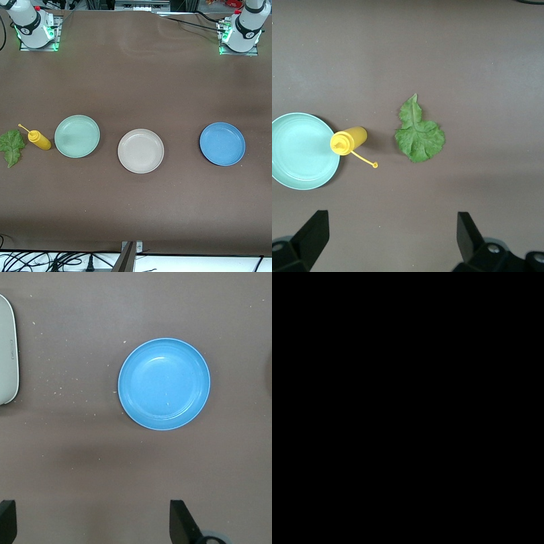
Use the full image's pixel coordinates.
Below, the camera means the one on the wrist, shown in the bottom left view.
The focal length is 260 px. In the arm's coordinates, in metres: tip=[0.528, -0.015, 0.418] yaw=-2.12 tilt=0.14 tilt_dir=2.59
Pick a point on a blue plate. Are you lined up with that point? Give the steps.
Blue plate: pixel (163, 383)
Going straight down, the gripper lands at: (106, 392)
Error right in the image ≈ 0.126 m
Error up in the image ≈ 0.018 m
Image right, in the arm's axes = (cos(yaw), sin(yaw)) = (cos(-2.12), sin(-2.12)) = (-0.522, -0.853)
Image up, in the arm's axes = (-sin(yaw), cos(yaw)) = (0.853, -0.522)
Move = error right * image right + error up * image up = 0.126 * (-0.522, -0.853) + 0.018 * (0.853, -0.522) = (-0.050, -0.117) m
Goal = tip + move = (0.528, -0.015) + (-0.050, -0.117) = (0.478, -0.132) m
Length of the move = sqrt((-0.050)^2 + (-0.117)^2) = 0.127 m
Lined up (within 0.02 m)? 0.127 >= 0.02, so no
